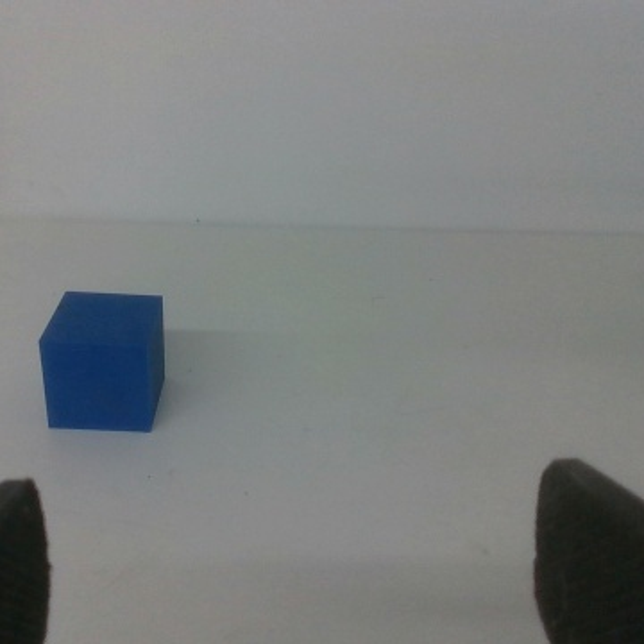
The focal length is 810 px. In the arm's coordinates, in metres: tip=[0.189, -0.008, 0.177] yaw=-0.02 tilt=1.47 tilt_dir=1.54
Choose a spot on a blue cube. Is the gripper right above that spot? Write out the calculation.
Blue cube: at (102, 338)
Where the gripper would land: below the image
Offset right in the image ≈ -0.080 m
Offset up in the image ≈ 0.245 m
Image right, in the arm's axes = (cos(yaw), sin(yaw)) = (cos(-0.02), sin(-0.02)) = (1.000, -0.020)
Image up, in the arm's axes = (-sin(yaw), cos(yaw)) = (0.020, 1.000)
Move = offset right · image right + offset up · image up = -0.080 · (1.000, -0.020) + 0.245 · (0.020, 1.000) = (-0.075, 0.247) m
Target = tip + move = (0.189, -0.008) + (-0.075, 0.247) = (0.114, 0.239) m
Distance to move = √((-0.075)² + 0.247²) = 0.258 m
Lined up (within 0.02 m)? 0.258 ≥ 0.02, so no
